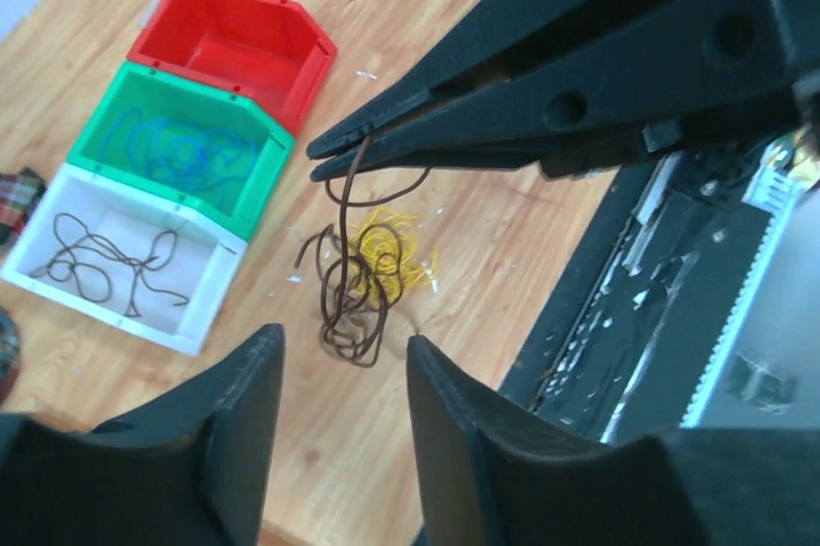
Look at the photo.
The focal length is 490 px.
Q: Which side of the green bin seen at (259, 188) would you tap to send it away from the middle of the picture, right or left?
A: right
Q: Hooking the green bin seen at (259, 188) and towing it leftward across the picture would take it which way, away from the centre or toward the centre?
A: away from the centre
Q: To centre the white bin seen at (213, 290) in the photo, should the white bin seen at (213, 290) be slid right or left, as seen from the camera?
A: right
